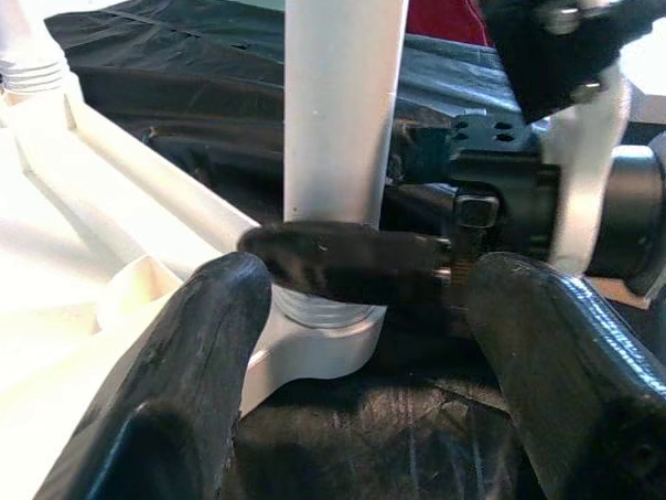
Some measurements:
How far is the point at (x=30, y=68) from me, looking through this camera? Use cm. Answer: 28.9 cm or so.
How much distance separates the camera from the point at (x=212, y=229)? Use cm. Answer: 20.2 cm, roughly.
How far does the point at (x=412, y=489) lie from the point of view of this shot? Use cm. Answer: 14.4 cm, roughly.
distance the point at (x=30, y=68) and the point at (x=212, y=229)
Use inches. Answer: Best guess: 7.9 in.
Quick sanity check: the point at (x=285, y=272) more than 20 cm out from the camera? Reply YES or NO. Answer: NO
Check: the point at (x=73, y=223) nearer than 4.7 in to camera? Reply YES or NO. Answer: NO
